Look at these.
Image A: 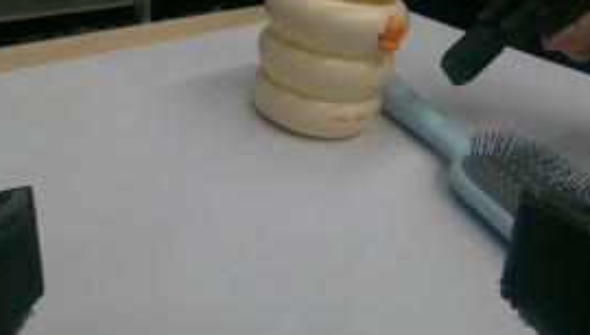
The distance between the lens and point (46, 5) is 153.8 cm.
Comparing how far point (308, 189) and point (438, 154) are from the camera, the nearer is point (308, 189).
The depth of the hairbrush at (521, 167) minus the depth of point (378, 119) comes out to -7.9 cm.
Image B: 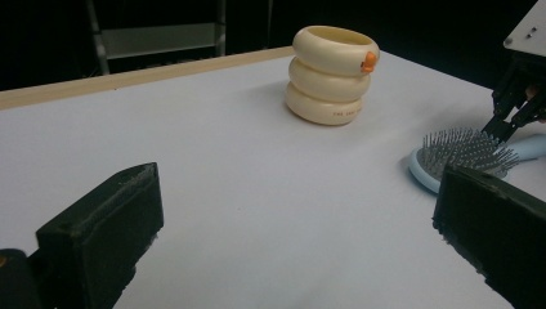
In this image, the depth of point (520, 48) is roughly 27.7 cm.
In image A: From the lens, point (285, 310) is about 22.3 cm away.
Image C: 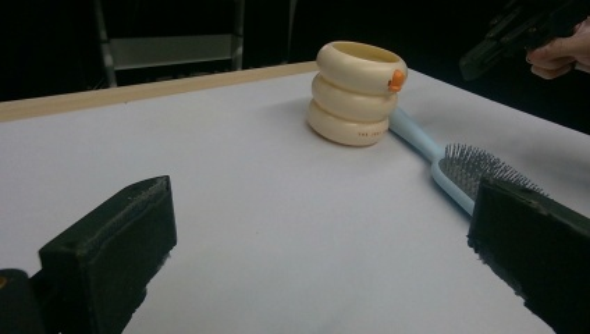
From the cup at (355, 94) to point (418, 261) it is 17.5 cm.
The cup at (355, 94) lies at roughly 31.8 cm from the camera.
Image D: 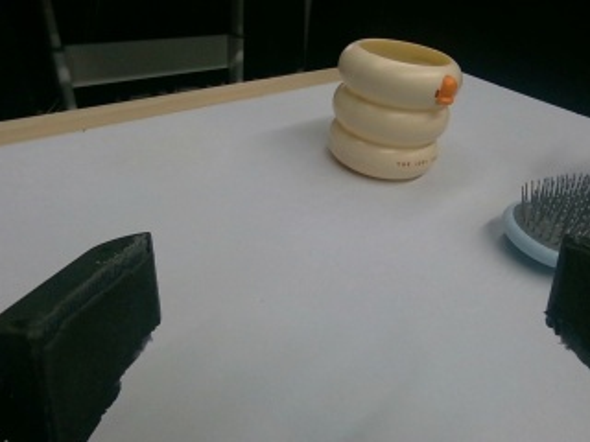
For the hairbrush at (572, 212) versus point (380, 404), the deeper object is the hairbrush at (572, 212).
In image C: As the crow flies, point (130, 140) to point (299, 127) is 18.9 cm.
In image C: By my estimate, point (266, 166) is 29.9 cm from the camera.
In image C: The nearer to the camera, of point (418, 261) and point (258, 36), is point (418, 261).
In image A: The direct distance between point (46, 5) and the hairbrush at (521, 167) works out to 166.3 cm.
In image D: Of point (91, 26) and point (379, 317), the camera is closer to point (379, 317).
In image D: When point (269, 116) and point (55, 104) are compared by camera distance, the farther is point (55, 104).
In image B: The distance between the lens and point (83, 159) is 24.4 cm.
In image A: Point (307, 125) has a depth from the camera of 34.9 cm.
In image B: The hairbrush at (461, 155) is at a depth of 26.4 cm.
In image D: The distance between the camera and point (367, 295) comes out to 23.8 cm.
